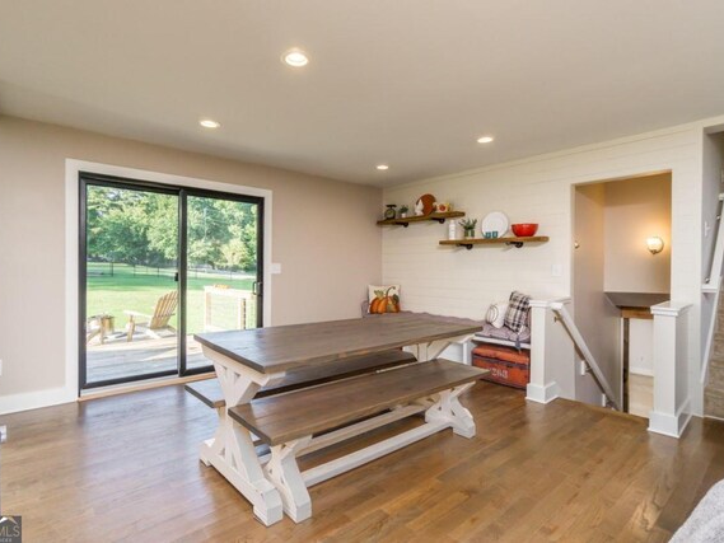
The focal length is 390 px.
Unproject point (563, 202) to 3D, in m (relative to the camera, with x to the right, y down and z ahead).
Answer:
(2.01, -0.69, 4.01)

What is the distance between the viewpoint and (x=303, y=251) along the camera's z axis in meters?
4.88

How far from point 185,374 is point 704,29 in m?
4.63

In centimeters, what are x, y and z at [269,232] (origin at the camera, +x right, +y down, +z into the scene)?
(-109, -46, 455)

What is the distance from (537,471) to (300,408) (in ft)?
4.83

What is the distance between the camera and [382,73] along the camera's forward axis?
2.36 m

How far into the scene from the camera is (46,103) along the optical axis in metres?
2.74

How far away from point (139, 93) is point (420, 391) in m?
2.68

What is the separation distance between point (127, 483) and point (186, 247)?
7.75ft

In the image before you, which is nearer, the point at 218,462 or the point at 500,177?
the point at 218,462

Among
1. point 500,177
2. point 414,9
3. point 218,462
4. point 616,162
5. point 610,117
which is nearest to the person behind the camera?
point 414,9

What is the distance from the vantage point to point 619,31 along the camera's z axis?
6.47ft

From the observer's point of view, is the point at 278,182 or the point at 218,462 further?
the point at 278,182

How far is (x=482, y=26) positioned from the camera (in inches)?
75.5

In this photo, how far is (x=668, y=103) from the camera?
2.84 meters

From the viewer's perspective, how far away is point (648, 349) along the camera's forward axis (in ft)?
16.6

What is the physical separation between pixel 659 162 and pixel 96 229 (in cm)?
496

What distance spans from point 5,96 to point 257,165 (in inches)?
88.2

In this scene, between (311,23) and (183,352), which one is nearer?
(311,23)

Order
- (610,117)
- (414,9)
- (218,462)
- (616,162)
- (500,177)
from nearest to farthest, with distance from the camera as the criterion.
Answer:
1. (414,9)
2. (218,462)
3. (610,117)
4. (616,162)
5. (500,177)

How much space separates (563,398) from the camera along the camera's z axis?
369cm

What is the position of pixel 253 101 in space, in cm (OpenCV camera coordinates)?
(-77, -121, 275)

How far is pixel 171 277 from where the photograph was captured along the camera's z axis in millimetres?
3869
